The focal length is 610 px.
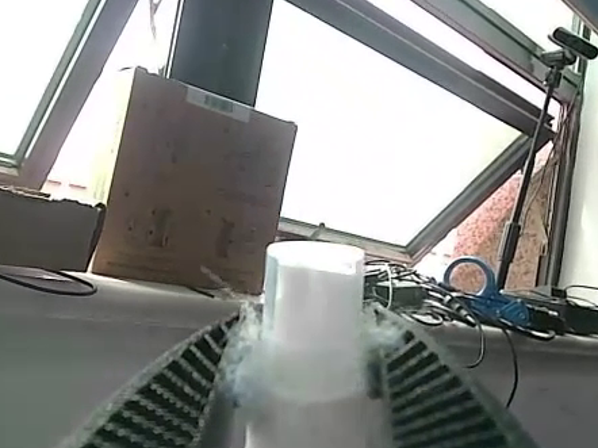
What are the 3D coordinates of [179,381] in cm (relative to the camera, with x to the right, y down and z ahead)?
(-2.1, 2.8, 10.7)

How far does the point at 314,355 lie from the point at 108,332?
44.2cm

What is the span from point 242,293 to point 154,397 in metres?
0.55

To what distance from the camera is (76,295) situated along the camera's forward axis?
486 mm

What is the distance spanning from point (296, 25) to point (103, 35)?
366mm

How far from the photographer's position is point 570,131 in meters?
1.47

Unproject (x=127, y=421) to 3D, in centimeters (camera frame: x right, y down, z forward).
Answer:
(-2.7, 3.1, 9.5)

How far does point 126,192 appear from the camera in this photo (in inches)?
22.15

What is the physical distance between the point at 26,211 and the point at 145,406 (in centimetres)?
38.3

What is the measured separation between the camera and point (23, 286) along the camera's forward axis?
45.2cm

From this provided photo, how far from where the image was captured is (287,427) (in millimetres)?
114

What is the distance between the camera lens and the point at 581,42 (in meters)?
1.34

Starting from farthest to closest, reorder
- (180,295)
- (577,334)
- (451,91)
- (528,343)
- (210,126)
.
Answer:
(451,91) → (577,334) → (528,343) → (210,126) → (180,295)

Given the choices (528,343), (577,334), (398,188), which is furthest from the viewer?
(398,188)

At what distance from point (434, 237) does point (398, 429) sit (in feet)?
4.67

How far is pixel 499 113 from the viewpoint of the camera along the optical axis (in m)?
1.37

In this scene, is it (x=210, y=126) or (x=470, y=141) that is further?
(x=470, y=141)

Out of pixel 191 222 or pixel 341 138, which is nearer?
pixel 191 222

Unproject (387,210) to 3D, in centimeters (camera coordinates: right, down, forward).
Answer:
(20.3, -3.1, 140.0)

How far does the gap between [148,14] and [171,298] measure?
502 mm

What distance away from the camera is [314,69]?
44.49 inches

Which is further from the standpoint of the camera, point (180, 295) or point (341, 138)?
point (341, 138)

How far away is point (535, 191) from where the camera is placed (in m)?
1.46
